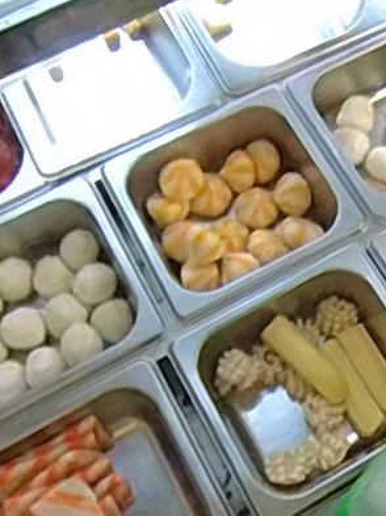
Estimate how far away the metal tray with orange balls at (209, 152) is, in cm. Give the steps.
Opposite edges: (141, 252), (323, 155)
True size ≈ 17.6 cm
Size in pixels = √((323 - 141)² + (252 - 155)²) = 206 px
Focal length ≈ 760 px
Depth = focal length × true size / size in pixels = 760 × 17.6 / 206 = 64.9 cm
